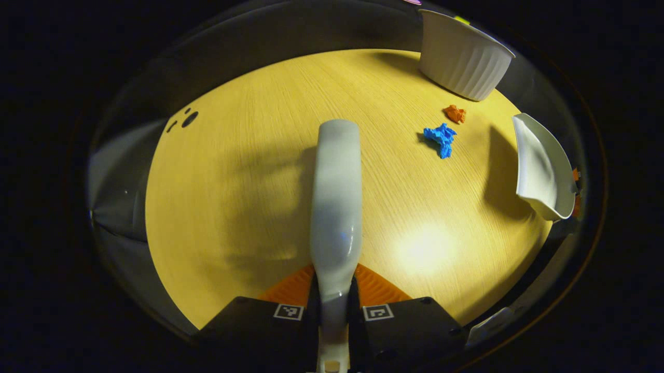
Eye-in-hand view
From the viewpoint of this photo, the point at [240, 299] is 67mm away.
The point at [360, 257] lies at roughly 146mm from the camera.
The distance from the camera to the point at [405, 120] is 196mm.
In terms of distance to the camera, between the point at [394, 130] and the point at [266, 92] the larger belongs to the point at [266, 92].
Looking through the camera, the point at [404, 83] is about 227mm away.
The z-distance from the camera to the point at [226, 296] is 134mm.
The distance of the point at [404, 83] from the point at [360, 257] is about 328mm.
